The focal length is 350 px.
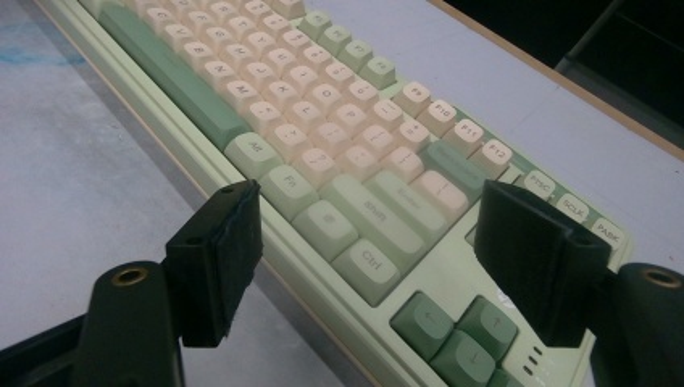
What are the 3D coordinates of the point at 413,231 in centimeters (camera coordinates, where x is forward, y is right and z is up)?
(15.2, 3.1, -1.6)

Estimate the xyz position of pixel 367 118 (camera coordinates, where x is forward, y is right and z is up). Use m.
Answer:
(0.186, 0.014, 0.040)

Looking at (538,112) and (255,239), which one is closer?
(255,239)

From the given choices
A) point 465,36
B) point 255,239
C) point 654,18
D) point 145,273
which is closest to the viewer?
point 145,273

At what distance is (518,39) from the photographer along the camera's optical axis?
151.4 cm

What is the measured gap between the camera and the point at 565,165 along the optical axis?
27.6cm

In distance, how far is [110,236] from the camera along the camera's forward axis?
14.1cm

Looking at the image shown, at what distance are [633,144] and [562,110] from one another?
7.3cm

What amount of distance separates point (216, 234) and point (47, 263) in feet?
0.335

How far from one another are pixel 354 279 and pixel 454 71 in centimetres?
26.2

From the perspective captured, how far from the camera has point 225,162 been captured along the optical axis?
154mm

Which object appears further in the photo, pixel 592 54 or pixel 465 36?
pixel 592 54

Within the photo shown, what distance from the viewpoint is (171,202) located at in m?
0.158

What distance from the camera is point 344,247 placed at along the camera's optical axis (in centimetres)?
13.8

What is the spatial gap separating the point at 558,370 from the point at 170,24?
0.250 metres

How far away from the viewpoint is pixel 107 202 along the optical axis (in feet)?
0.492

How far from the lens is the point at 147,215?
151mm

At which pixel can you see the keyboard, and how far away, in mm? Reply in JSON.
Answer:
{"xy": [323, 121], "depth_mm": 179}
